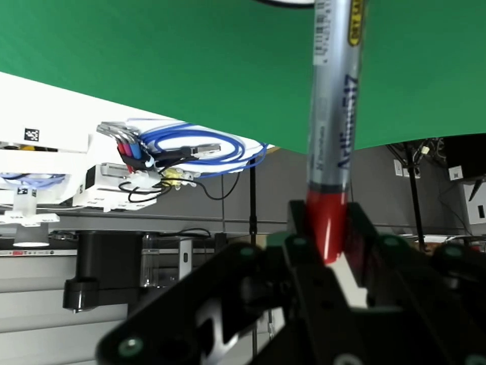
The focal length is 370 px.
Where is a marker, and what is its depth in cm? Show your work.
Pixel: (333, 112)
Edges: (310, 129), (354, 132)
Size in pixels = sqrt((354 - 310)^2 + (132 - 129)^2) = 44 px
Physical size ≈ 1.7 cm
Depth = focal length * physical size / size in pixels = 370 * 1.7 / 44 = 14.3 cm
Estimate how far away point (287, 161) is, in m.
2.054
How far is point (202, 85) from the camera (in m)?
0.427
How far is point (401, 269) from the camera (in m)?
0.105
